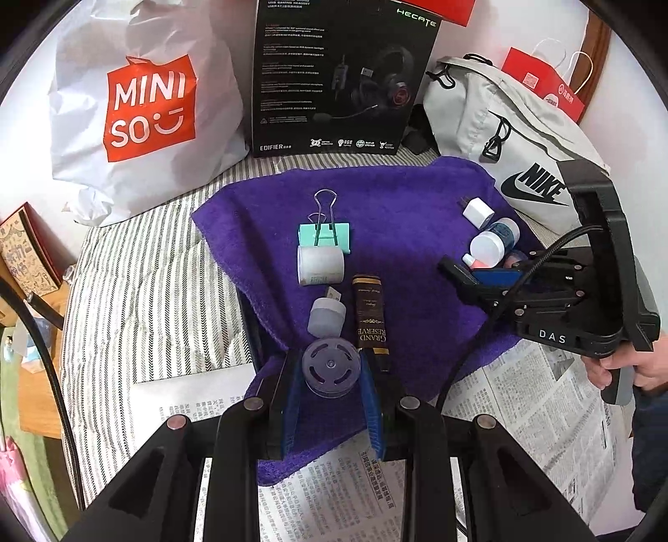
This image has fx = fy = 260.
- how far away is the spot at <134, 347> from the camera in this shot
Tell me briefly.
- 15.2 centimetres from the camera.
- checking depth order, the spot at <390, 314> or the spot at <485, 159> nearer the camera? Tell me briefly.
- Going with the spot at <390, 314>.
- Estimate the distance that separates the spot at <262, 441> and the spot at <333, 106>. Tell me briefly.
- Roughly 32.3 centimetres.
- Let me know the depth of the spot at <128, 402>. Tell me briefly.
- Somewhere near 12.9 centimetres.
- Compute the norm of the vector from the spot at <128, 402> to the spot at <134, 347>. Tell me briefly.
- Around 4.4 centimetres.
